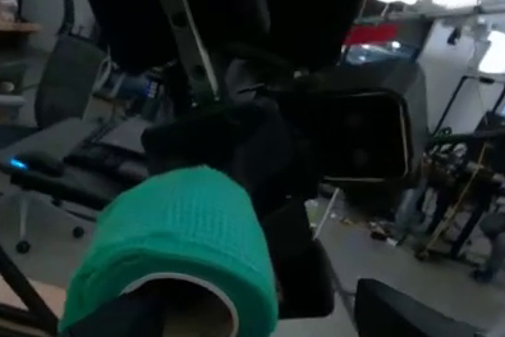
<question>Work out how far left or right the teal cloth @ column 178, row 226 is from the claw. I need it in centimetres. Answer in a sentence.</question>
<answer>The horizontal offset in the image from the tool tip to the teal cloth @ column 178, row 226 is 1.9cm left.</answer>
